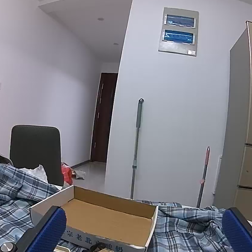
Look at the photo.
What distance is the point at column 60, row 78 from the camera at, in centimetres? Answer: Depth: 284.9 centimetres.
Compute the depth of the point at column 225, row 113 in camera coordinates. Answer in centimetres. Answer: Roughly 136.8 centimetres.
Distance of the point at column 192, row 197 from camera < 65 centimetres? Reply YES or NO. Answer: NO
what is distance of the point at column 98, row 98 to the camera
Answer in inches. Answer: Looks like 175.1 inches.
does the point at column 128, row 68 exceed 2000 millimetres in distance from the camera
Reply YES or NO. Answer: NO
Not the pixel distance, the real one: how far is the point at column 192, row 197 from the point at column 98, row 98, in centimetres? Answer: It's about 352.3 centimetres.
